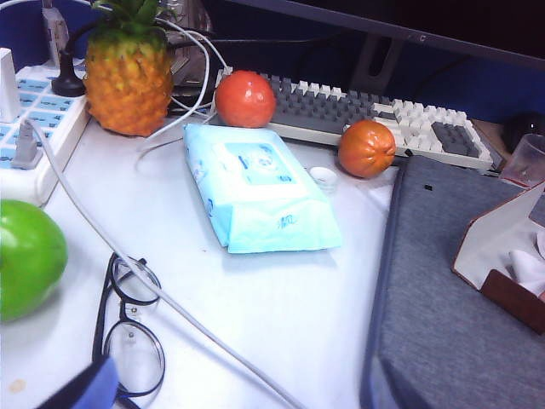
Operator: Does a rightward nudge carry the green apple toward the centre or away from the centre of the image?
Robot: toward the centre
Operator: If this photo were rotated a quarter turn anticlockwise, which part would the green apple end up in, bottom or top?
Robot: bottom
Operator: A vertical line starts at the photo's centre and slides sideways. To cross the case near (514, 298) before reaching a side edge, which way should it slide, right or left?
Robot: right
